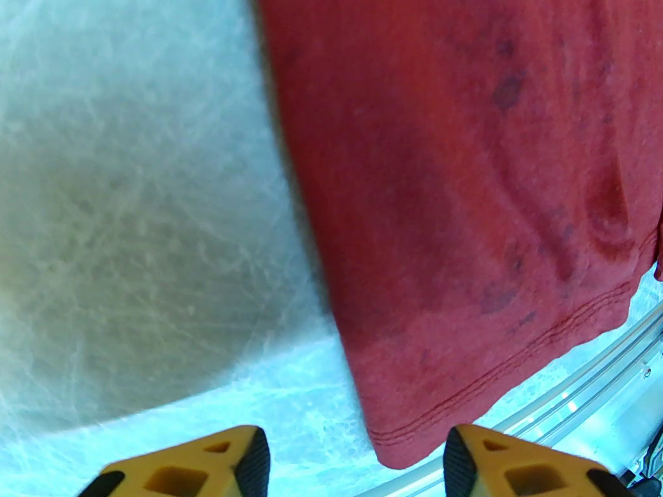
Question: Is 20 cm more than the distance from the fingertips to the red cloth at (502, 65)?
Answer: yes

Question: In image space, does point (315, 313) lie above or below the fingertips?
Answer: above

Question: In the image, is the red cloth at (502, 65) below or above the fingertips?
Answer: above

